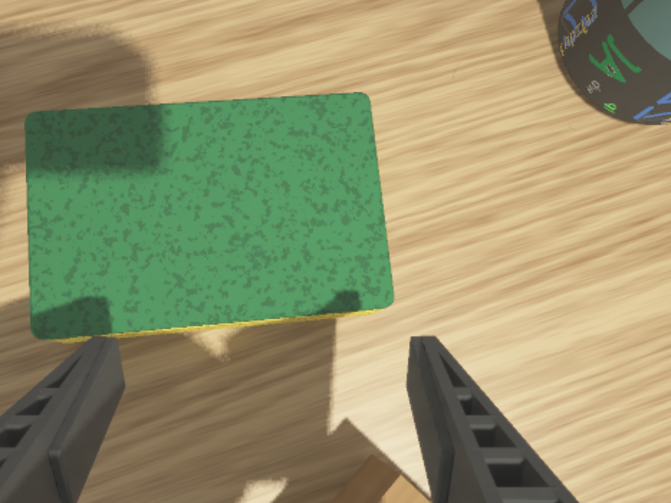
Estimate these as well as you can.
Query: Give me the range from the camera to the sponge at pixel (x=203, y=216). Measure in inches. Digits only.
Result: 7.1
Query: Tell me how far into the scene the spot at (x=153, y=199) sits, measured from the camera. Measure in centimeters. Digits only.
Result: 17.9
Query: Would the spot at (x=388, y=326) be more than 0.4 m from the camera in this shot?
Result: Nope.
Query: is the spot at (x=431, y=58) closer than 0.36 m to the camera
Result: Yep.
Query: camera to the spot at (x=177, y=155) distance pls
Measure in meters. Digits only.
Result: 0.183
